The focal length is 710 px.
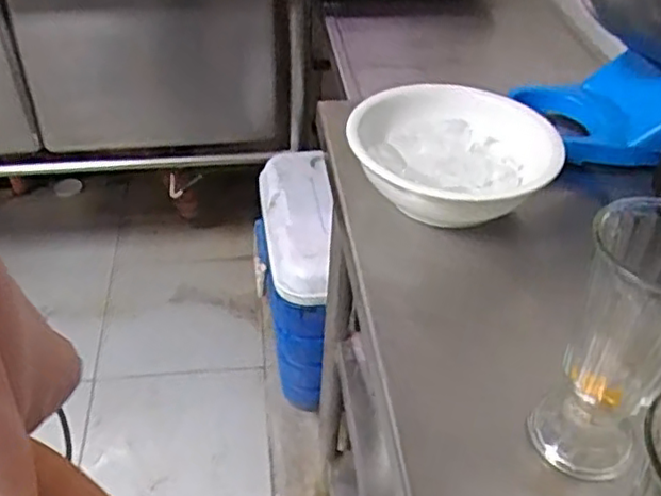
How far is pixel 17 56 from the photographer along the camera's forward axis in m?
1.497

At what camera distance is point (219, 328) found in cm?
180.7

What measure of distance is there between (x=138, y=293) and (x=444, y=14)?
1.110 m

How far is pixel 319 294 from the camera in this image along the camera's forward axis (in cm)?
119.4

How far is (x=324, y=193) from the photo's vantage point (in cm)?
135.6

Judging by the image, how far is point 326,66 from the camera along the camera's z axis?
164.4cm

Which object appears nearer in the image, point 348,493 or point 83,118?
point 348,493

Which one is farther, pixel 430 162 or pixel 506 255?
pixel 430 162

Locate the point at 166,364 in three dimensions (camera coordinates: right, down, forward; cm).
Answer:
(-40.8, 29.0, 176.8)

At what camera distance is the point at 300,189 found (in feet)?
4.733

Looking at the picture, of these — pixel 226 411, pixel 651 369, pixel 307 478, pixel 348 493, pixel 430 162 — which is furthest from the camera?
pixel 226 411

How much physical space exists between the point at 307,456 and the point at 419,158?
910 mm

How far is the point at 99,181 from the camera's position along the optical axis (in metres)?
2.156

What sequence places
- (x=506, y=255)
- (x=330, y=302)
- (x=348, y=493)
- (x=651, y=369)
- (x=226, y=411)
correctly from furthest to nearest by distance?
1. (x=226, y=411)
2. (x=348, y=493)
3. (x=330, y=302)
4. (x=506, y=255)
5. (x=651, y=369)

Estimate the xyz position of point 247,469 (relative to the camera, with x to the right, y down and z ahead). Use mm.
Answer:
(-175, 467, 1497)

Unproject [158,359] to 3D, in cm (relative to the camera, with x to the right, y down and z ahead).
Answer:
(-43.4, 28.0, 178.9)

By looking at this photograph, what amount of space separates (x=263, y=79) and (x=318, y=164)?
1.007ft

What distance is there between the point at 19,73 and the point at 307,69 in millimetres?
623

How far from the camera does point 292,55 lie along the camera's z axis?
1604mm

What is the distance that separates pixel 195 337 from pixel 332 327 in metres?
0.759

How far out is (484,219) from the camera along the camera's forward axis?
669 millimetres

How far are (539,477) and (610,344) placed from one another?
125 millimetres

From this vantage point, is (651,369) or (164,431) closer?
(651,369)
